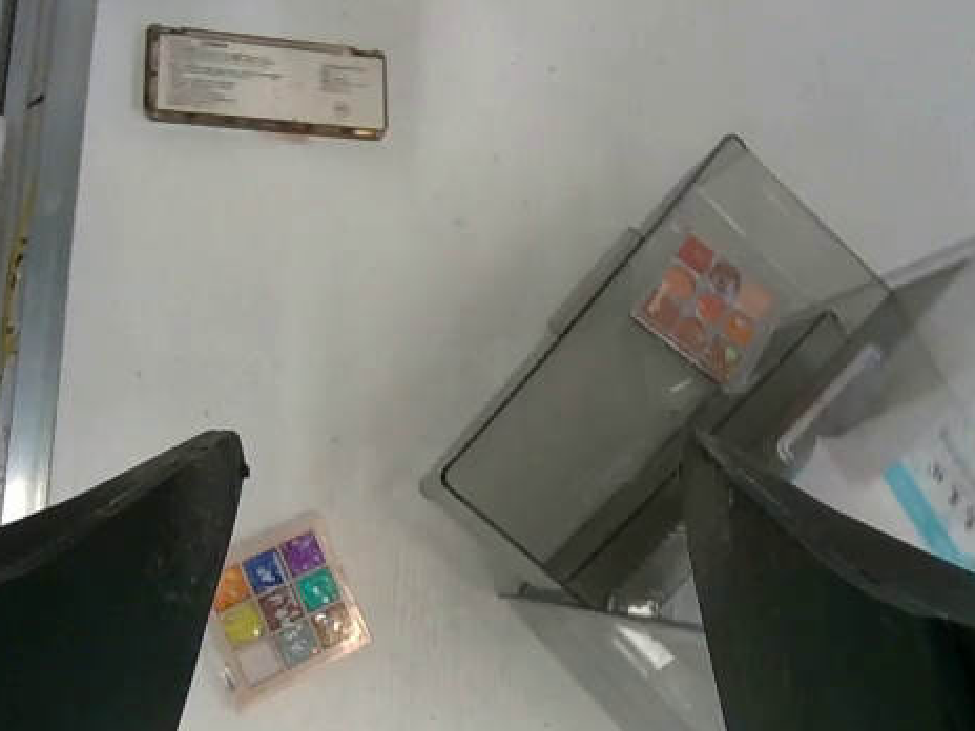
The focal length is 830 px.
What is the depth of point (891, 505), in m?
0.33
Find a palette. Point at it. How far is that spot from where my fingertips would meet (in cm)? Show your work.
Where the fingertips would meet: pixel (459, 455), depth ≈ 14.9 cm
Palette: pixel (286, 618), depth ≈ 40.2 cm
Forward = object depth - fingertip depth = 40.2 - 14.9 = 25.3 cm
Right of the fingertips ≈ -9.5 cm
Down from the fingertips ≈ 10.8 cm
Distance = sqrt(forward^2 + right^2 + down^2) = sqrt(25.3^2 + (-9.5)^2 + 10.8^2) = 29.1 cm
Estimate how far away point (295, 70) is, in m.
0.46
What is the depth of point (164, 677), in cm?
11.6
